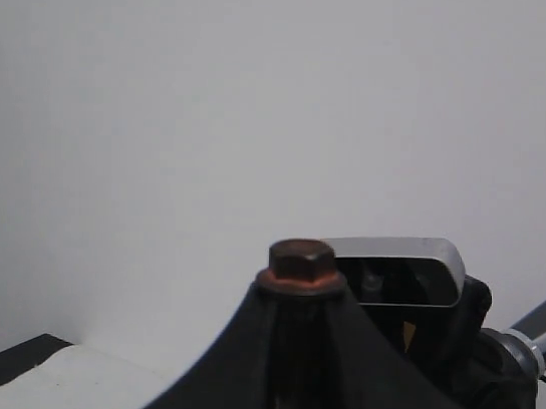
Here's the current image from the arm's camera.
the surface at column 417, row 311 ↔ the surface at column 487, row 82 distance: 44.4cm.
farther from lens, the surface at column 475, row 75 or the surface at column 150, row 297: The surface at column 150, row 297.
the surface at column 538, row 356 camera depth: 34.9cm.
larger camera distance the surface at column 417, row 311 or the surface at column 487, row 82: The surface at column 487, row 82.
